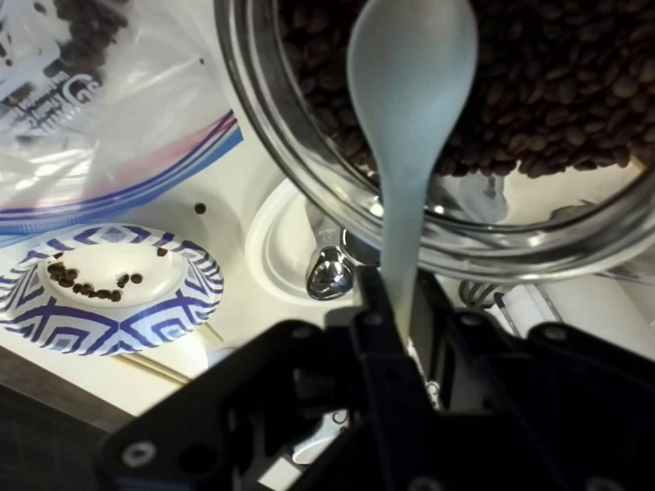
What is the depth value of the point at x=179, y=247 in cm? Reply in plain English.
Depth: 32.0 centimetres.
Can you tell if the point at x=402, y=271 is more than 10 centimetres away from the camera?
yes
How far does the pale plastic spoon @ x=411, y=74 lie from the point of view of this shot in cm? Reply in plain English.
The camera is 14.5 centimetres from the pale plastic spoon @ x=411, y=74.
Estimate the distance between the camera and the point at x=499, y=406. (Unit: cm) Reply in plain English.
It's 9.4 centimetres away.
At what distance from the camera does the point at x=264, y=249 appear in cm? Reply in plain English.
I'd estimate 38.6 centimetres.
